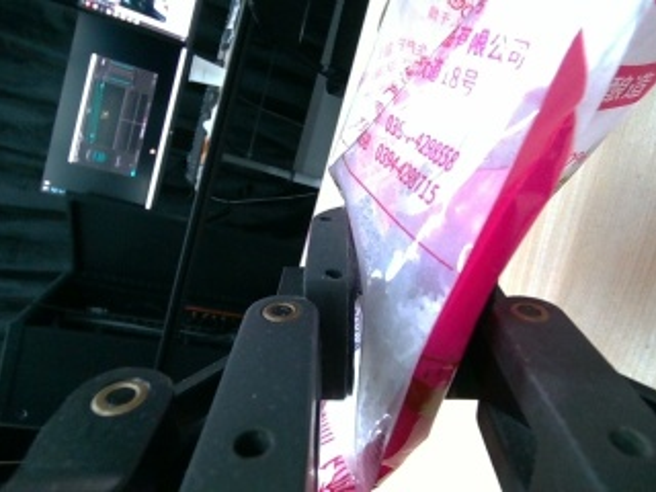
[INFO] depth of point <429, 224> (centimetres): 7
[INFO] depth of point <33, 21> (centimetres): 171
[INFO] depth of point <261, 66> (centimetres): 184
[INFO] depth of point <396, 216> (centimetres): 8
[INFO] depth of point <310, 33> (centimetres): 112
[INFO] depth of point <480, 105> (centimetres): 7
